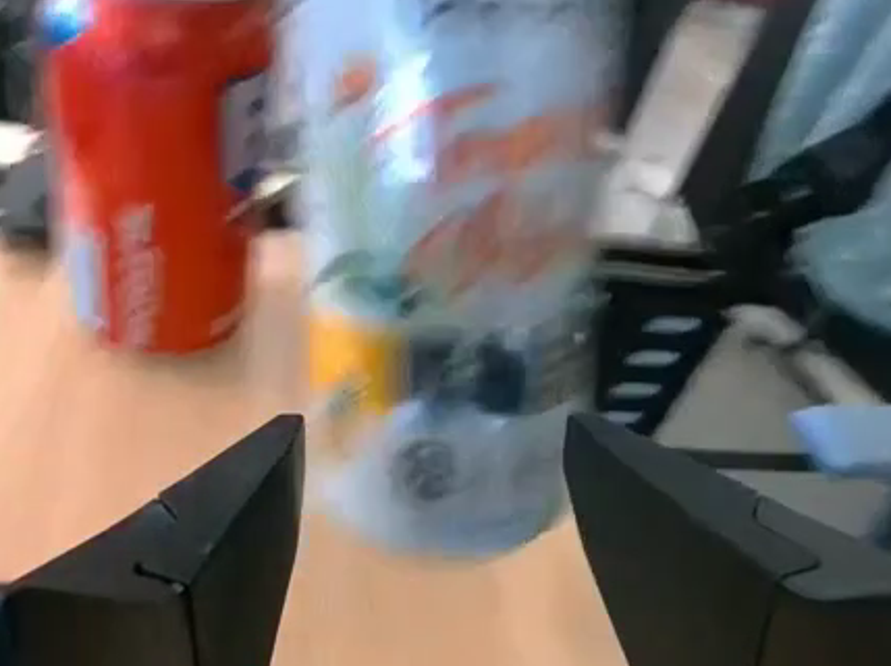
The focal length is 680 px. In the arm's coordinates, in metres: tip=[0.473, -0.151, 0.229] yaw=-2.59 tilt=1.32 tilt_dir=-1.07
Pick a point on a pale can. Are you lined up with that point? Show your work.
Pale can: pixel (462, 262)
Spot straight below the gripper: (410, 541)
Offset right in the image: about -0.001 m
Offset up in the image: about 0.017 m
Image right, in the arm's axes = (cos(yaw), sin(yaw)) = (cos(-2.59), sin(-2.59)) = (-0.852, -0.524)
Image up, in the arm's axes = (-sin(yaw), cos(yaw)) = (0.524, -0.852)
Move = offset right * image right + offset up * image up = -0.001 * (-0.852, -0.524) + 0.017 * (0.524, -0.852) = (0.010, -0.014) m
Target = tip + move = (0.473, -0.151) + (0.010, -0.014) = (0.483, -0.165) m
Distance to move = sqrt(0.010^2 + (-0.014)^2) = 0.017 m
Lined up (within 0.02 m)? 0.017 < 0.02, so yes
